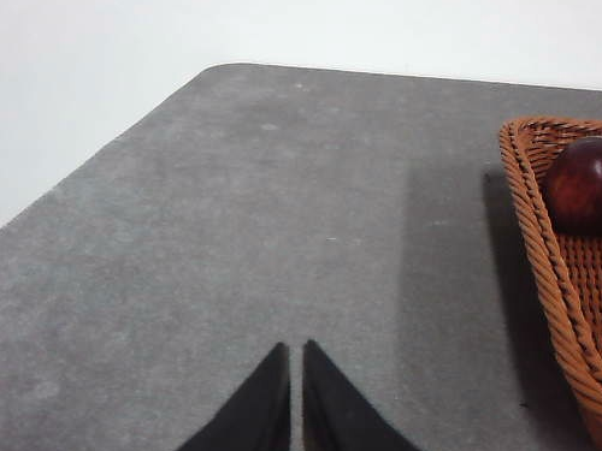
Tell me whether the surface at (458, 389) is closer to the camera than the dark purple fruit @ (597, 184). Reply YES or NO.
YES
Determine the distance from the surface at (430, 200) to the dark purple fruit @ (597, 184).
0.118 m
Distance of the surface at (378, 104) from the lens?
0.623 m
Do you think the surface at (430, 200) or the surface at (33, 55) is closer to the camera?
the surface at (430, 200)
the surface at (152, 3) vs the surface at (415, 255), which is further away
the surface at (152, 3)
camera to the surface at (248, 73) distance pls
0.725 m
